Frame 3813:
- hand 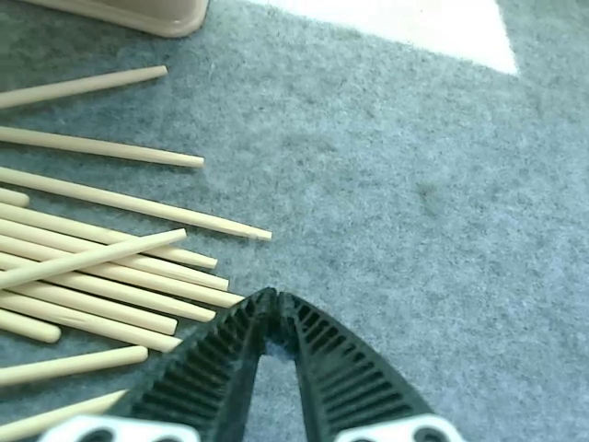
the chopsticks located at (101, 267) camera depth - 0.15 m
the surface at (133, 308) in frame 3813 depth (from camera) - 0.15 m
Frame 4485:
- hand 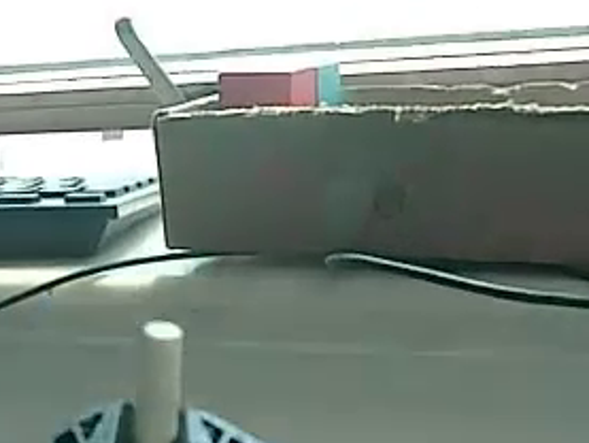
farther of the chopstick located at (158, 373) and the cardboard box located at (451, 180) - The cardboard box
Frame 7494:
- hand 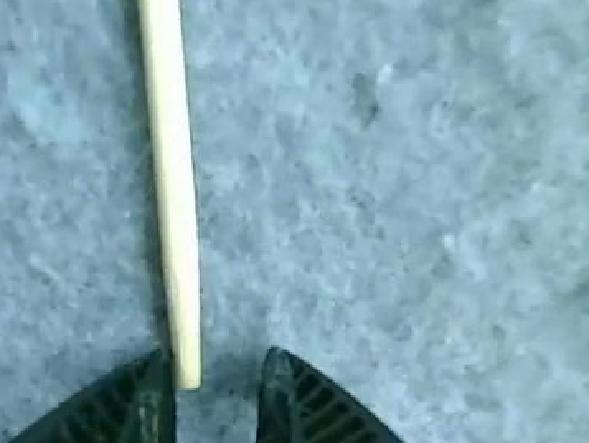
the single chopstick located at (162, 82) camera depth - 0.11 m
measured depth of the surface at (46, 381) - 0.12 m
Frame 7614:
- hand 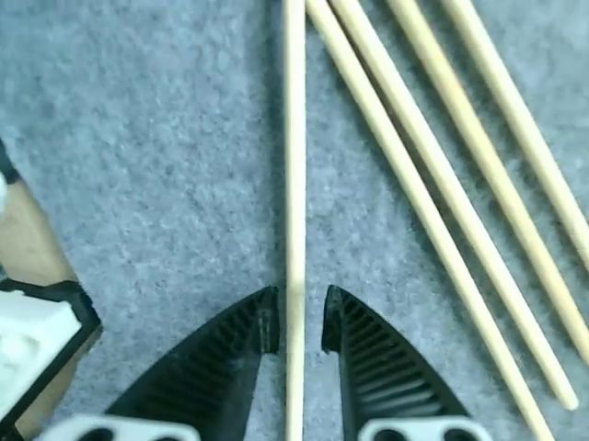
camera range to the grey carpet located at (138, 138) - 0.12 m
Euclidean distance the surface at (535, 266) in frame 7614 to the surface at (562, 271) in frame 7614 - 0.01 m
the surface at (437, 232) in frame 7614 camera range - 0.13 m
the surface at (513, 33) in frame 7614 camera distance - 0.12 m
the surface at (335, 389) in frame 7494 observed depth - 0.11 m
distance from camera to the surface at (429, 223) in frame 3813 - 0.20 m
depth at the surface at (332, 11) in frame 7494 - 0.11 m
